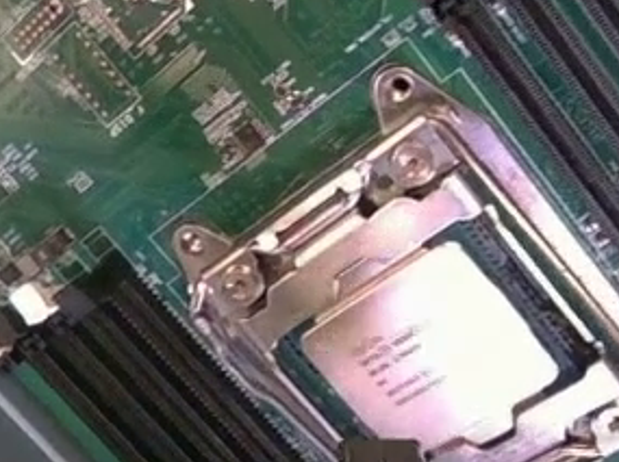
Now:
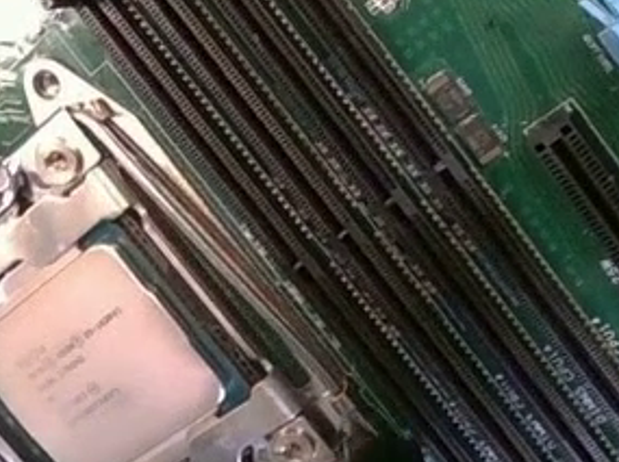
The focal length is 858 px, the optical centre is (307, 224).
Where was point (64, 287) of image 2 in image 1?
[404, 282]
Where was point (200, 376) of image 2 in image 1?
[534, 359]
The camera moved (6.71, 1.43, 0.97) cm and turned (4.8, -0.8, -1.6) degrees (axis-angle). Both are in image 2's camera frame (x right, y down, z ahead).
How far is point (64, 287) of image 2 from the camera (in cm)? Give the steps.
Same point in image 1: (404, 282)
Lens distortion: small
With the camera's turn undone = (404, 282) rotated by (-4.8, 0.8, 1.6) degrees = (414, 358)
Shift in x = 414 - 64 = 350 px
Pixels from centre = 414 - 307 = 107 px
Depth = (focal length × move right - pixels from centre × move ahead) / shift = (858 × 6.71 - 107 × 0.97) / 350 = (5757.18 - 103.79) / 350 = 5653.39 / 350 = 16.2 cm
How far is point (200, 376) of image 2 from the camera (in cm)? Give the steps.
Same point in image 1: (534, 359)
Lens distortion: small
With the camera's turn undone = (534, 359) rotated by (-4.8, 0.8, 1.6) degrees = (546, 441)
Shift in x = 546 - 200 = 346 px
Pixels from centre = 546 - 307 = 239 px
Depth = (focal length × move right - pixels from centre × move ahead) / shift = (858 × 6.71 - 239 × 0.97) / 346 = (5757.18 - 231.83) / 346 = 5525.35 / 346 = 16.0 cm
